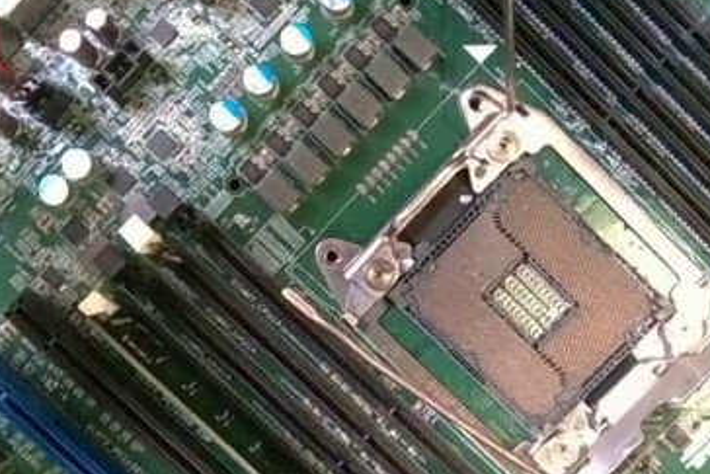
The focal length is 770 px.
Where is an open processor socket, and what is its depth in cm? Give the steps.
Pixel: (531, 299)
Endpoints: (420, 191), (652, 411)
Span in pixels = √((652 - 420)² + (411 - 191)²) = 320 px
Actual span ≈ 8.5 cm
Distance = focal length · actual span / span in pixels = 770 · 8.5 / 320 = 20.5 cm
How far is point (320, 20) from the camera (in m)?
0.203
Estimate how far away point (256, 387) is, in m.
0.209
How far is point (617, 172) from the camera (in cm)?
20.6
